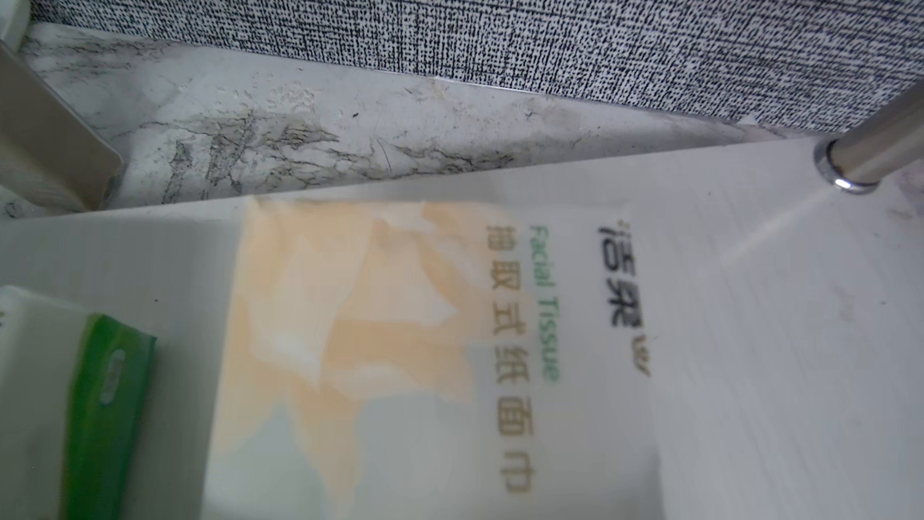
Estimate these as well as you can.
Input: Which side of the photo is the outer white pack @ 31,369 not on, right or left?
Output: right
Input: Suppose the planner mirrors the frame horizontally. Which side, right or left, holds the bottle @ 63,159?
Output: right
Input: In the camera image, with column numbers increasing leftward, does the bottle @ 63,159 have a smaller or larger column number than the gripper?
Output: larger
